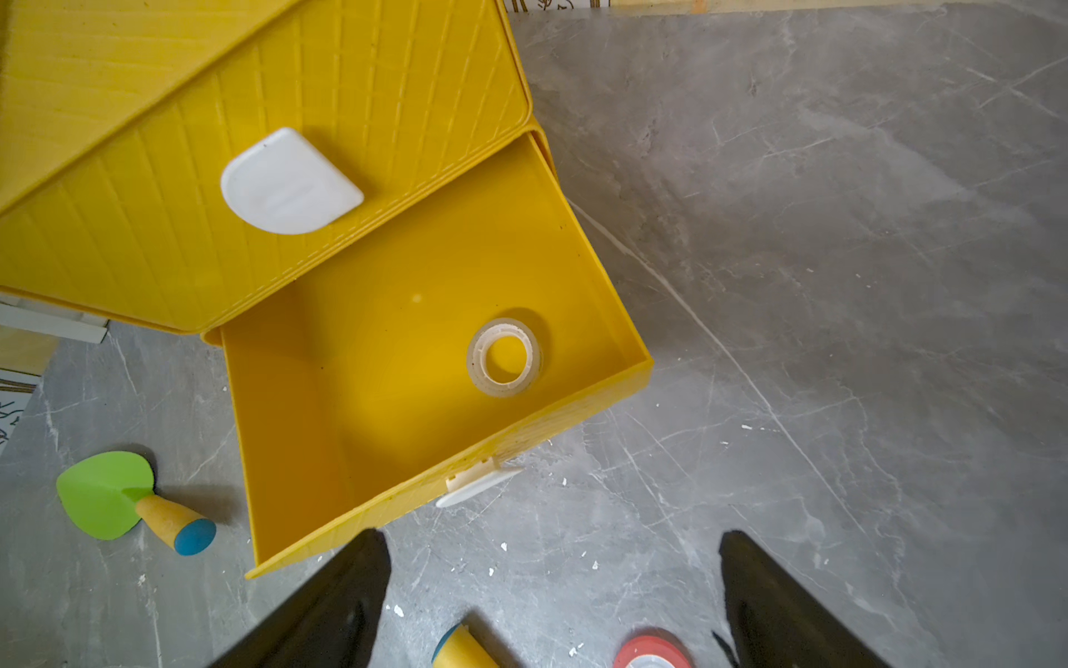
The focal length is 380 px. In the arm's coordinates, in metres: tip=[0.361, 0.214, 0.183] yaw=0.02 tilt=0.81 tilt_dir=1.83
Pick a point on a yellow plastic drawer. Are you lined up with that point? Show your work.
Yellow plastic drawer: pixel (365, 416)
Where the gripper would land if lowered straight down: (608, 499)
Error right in the picture ≈ -0.136 m
Error up in the picture ≈ 0.045 m
Picture right, in the arm's axes = (cos(yaw), sin(yaw)) = (cos(0.02), sin(0.02)) = (1.000, 0.020)
Picture up, in the arm's axes = (-sin(yaw), cos(yaw)) = (-0.020, 1.000)
Move = error right * picture right + error up * picture up = -0.136 * (1.000, 0.020) + 0.045 * (-0.020, 1.000) = (-0.137, 0.042) m
Goal = tip + move = (0.361, 0.214) + (-0.137, 0.042) = (0.224, 0.256) m
Length of the move = sqrt((-0.137)^2 + 0.042^2) = 0.143 m
Lined up (within 0.02 m)? 0.143 >= 0.02, so no
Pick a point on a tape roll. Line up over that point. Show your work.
Tape roll: pixel (502, 328)
Where the gripper would land if lowered straight down: (608, 499)
Error right in the picture ≈ -0.047 m
Error up in the picture ≈ 0.087 m
Picture right, in the arm's axes = (cos(yaw), sin(yaw)) = (cos(0.02), sin(0.02)) = (1.000, 0.020)
Picture up, in the arm's axes = (-sin(yaw), cos(yaw)) = (-0.020, 1.000)
Move = error right * picture right + error up * picture up = -0.047 * (1.000, 0.020) + 0.087 * (-0.020, 1.000) = (-0.049, 0.086) m
Goal = tip + move = (0.361, 0.214) + (-0.049, 0.086) = (0.312, 0.300) m
Length of the move = sqrt((-0.049)^2 + 0.086^2) = 0.099 m
Lined up already (within 0.02 m)? 0.099 >= 0.02, so no
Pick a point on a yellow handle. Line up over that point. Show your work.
Yellow handle: pixel (183, 527)
Where the gripper would land if lowered straight down: (608, 499)
Error right in the picture ≈ -0.318 m
Error up in the picture ≈ -0.025 m
Picture right, in the arm's axes = (cos(yaw), sin(yaw)) = (cos(0.02), sin(0.02)) = (1.000, 0.020)
Picture up, in the arm's axes = (-sin(yaw), cos(yaw)) = (-0.020, 1.000)
Move = error right * picture right + error up * picture up = -0.318 * (1.000, 0.020) + (-0.025) * (-0.020, 1.000) = (-0.318, -0.031) m
Goal = tip + move = (0.361, 0.214) + (-0.318, -0.031) = (0.043, 0.183) m
Length of the move = sqrt((-0.318)^2 + (-0.031)^2) = 0.320 m
Lined up already (within 0.02 m)? 0.320 >= 0.02, so no
